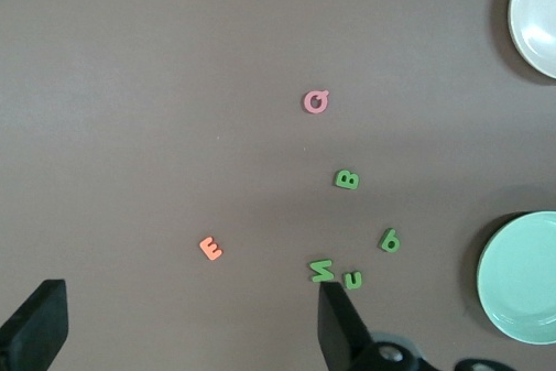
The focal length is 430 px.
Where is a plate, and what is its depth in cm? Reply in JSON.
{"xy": [522, 269], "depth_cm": 64.1}
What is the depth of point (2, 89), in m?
0.60
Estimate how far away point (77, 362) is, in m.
0.63
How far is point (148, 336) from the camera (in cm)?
63.1
